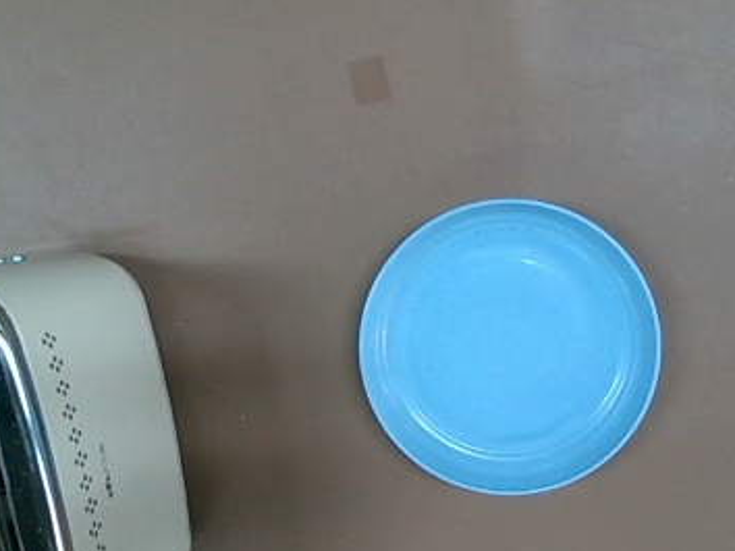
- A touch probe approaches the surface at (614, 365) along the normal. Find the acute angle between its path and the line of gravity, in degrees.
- approx. 10°
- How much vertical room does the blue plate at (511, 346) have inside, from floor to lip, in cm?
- approx. 1.2 cm
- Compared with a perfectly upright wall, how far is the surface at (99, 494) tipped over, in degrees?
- approx. 3°
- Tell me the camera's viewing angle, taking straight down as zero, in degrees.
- approx. 9°
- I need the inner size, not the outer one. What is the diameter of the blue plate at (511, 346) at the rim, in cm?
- approx. 18.8 cm
